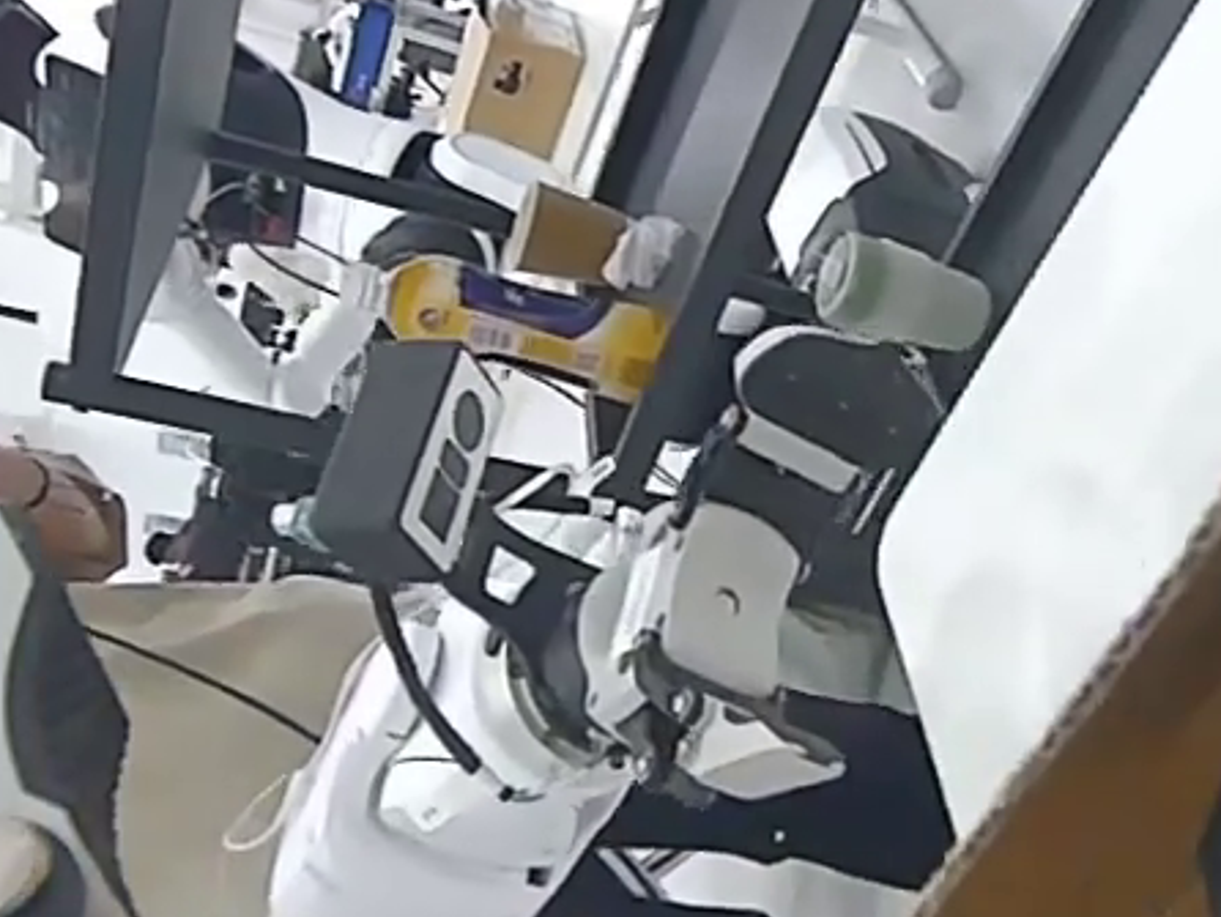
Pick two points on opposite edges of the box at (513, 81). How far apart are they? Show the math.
Real size ≈ 18.4 cm
Endpoints: (495, 139), (539, 6)
Size in pixels = √((539 − 495)² + (139 − 6)²) = 140 px
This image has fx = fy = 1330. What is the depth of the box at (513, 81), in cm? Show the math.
Distance = focal length × real size ÷ size in pixels = 1330 × 18.4 ÷ 140 = 174.8 cm
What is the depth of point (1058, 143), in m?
1.10
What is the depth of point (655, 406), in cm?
79.4
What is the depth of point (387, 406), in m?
0.37
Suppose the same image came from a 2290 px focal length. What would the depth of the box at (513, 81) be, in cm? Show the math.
Distance = focal length × real size ÷ size in pixels = 2290 × 18.4 ÷ 140 = 301.0 cm
